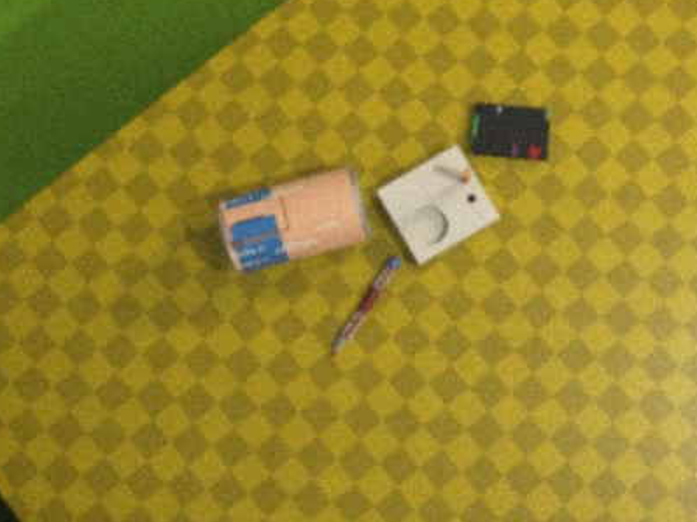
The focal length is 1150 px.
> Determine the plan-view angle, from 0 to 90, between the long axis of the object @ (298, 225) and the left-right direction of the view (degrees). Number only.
15
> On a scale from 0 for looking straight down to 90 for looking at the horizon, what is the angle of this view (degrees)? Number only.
6
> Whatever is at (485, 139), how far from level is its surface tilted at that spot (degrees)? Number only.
0
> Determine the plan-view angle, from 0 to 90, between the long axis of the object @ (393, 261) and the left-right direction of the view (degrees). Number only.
56
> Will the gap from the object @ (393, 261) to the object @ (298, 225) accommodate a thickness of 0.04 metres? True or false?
False.
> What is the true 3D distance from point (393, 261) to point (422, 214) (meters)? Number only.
0.05
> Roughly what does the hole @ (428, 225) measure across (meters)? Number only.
0.03
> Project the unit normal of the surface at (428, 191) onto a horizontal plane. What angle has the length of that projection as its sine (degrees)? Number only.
0
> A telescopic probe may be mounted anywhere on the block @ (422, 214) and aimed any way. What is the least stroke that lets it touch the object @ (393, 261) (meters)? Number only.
0.01
